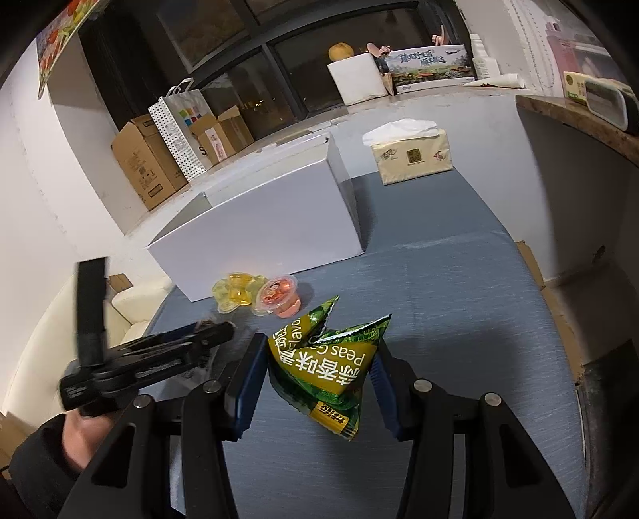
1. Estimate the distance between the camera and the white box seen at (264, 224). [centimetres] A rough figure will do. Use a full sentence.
The distance from the camera to the white box seen at (264, 224) is 26 centimeters.
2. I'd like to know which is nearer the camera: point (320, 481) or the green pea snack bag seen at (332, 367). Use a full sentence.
Of point (320, 481) and the green pea snack bag seen at (332, 367), the lower depth value goes to the green pea snack bag seen at (332, 367).
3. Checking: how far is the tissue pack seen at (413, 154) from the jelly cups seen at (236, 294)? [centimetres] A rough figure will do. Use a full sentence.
The tissue pack seen at (413, 154) and the jelly cups seen at (236, 294) sit about 35 centimeters from each other.
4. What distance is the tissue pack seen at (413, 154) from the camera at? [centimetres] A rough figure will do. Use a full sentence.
Seen from the camera, the tissue pack seen at (413, 154) lies at a depth of 35 centimeters.
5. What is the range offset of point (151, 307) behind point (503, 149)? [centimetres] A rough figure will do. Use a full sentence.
From the camera, point (151, 307) is more distant than point (503, 149) by 52 centimeters.
